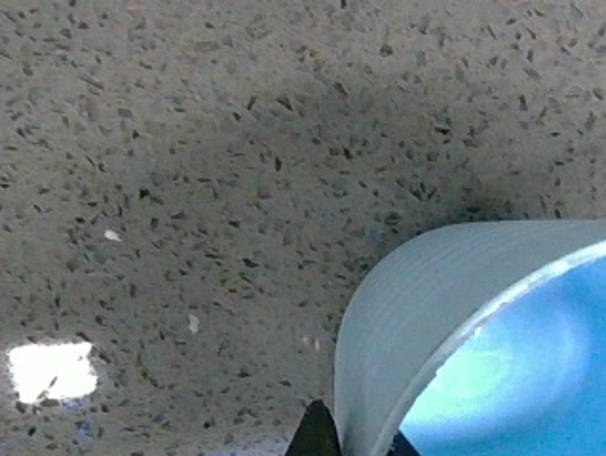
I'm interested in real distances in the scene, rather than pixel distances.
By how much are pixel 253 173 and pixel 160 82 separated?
2.6 cm

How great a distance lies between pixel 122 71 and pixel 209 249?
0.039m

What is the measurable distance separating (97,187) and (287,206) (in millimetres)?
39

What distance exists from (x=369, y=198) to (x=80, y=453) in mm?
81

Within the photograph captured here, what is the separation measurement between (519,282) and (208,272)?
0.290 ft

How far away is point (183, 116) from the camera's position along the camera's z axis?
0.153 metres

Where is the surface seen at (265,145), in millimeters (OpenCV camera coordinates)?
(-8, -17, 157)

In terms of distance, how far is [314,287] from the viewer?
6.33 inches

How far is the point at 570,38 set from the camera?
0.168m

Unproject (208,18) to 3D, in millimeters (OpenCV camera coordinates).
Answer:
(-19, -41, 153)

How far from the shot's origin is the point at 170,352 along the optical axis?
0.156m

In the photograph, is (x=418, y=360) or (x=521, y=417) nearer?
(x=418, y=360)

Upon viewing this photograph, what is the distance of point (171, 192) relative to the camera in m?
0.154

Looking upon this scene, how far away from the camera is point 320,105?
15.8 centimetres

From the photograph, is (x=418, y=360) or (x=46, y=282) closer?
(x=418, y=360)

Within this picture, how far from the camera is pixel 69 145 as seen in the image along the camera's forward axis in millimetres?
149

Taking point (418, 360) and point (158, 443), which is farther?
point (158, 443)

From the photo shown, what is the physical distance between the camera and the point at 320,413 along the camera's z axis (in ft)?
0.308

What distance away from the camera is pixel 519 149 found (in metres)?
0.167

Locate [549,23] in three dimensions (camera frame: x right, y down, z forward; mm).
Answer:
(52, -43, 167)

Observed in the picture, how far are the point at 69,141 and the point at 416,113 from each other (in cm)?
7.1
